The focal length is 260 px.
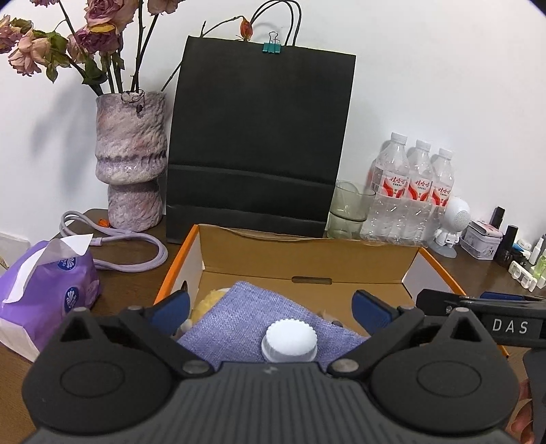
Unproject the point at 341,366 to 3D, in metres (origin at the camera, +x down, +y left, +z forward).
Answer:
(0.037, -0.019, 0.060)

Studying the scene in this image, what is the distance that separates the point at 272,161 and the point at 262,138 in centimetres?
3.6

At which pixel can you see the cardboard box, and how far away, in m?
[309,254], 0.340 m

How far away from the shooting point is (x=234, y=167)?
0.367 metres

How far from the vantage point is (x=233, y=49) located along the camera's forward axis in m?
0.301

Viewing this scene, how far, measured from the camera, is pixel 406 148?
0.465 metres

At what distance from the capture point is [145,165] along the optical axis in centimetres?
36.6

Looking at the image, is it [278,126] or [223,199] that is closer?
[278,126]

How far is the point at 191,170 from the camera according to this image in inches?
14.24

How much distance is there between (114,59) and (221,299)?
35.5 centimetres

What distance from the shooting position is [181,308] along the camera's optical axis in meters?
0.122

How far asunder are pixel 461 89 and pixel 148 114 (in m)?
0.644

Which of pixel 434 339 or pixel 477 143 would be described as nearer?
pixel 434 339

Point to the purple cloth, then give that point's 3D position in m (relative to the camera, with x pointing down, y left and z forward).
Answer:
(259, 318), at (0.071, 0.009, 0.198)

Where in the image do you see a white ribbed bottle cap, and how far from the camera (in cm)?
(289, 342), 16.6 cm

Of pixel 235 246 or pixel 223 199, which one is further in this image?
pixel 223 199

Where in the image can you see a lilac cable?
(161, 254)

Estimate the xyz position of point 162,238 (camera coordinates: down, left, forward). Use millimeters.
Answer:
(16, 185, 408)

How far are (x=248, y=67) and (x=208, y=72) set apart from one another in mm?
57

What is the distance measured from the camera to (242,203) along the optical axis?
39.0 centimetres

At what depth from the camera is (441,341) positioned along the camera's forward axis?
2.44 inches
